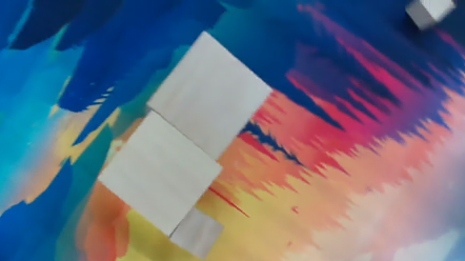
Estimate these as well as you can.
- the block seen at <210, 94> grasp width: 2.4 inches
